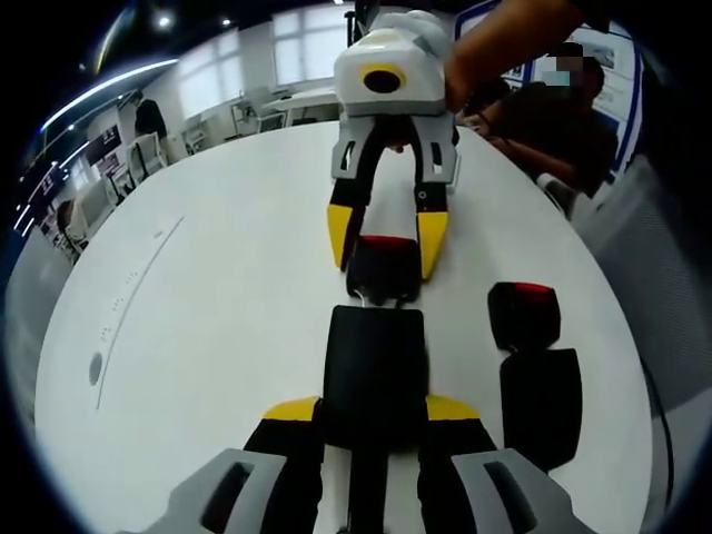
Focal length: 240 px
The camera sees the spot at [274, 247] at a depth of 0.206 m.
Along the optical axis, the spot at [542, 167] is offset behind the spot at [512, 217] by 0.364 m.
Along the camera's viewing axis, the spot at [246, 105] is 2.618 m out.
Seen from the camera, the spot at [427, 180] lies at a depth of 0.151 m.
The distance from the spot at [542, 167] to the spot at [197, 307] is 0.993 m.
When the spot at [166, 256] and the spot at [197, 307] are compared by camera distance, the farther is the spot at [166, 256].
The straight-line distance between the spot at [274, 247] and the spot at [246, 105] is 4.178 m.
